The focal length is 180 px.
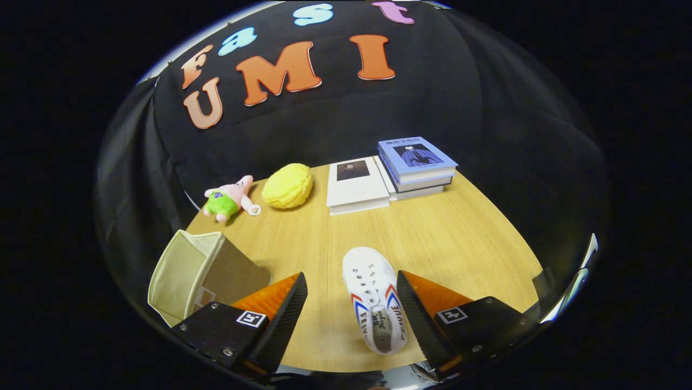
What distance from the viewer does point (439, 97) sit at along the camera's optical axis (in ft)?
1.904

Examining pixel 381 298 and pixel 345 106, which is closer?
pixel 381 298

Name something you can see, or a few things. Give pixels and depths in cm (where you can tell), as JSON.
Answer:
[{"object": "white canvas shoe", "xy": [374, 294], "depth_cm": 21.8}, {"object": "yellow bun-shaped cushion", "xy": [287, 186], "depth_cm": 46.2}, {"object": "white book", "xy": [357, 184], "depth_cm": 48.9}, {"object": "blue cover", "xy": [416, 165], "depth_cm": 40.0}, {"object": "wooden table", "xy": [459, 233], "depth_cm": 31.8}, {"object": "beige fabric storage box", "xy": [188, 274]}]

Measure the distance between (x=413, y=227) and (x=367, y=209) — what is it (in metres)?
0.131

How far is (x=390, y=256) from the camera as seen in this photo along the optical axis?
1.041ft

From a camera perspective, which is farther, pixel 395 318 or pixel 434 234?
pixel 434 234

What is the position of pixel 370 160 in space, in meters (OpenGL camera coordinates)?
(0.069, 0.168, -0.609)

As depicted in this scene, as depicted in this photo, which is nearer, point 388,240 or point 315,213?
point 388,240

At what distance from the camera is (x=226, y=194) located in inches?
19.79

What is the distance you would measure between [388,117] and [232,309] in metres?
0.800

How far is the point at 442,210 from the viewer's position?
0.384 m

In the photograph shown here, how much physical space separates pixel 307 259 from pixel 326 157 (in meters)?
0.567

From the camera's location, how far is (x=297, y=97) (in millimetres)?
583

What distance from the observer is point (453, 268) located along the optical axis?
25.7cm

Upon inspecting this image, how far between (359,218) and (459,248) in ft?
0.793

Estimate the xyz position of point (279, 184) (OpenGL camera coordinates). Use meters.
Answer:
(-0.198, 0.054, -0.459)

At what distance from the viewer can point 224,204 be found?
1.581 feet

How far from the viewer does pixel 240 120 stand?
0.615m
